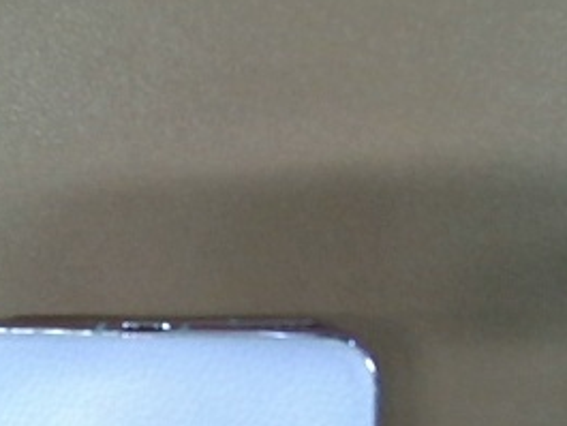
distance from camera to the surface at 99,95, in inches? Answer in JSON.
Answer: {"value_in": 5.8}
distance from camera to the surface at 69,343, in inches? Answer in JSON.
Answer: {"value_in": 5.1}
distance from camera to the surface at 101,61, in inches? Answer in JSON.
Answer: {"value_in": 5.7}
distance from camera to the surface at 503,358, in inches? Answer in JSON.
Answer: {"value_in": 6.0}
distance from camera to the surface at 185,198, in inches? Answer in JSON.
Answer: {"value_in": 5.8}
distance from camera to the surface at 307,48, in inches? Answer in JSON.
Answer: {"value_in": 5.8}
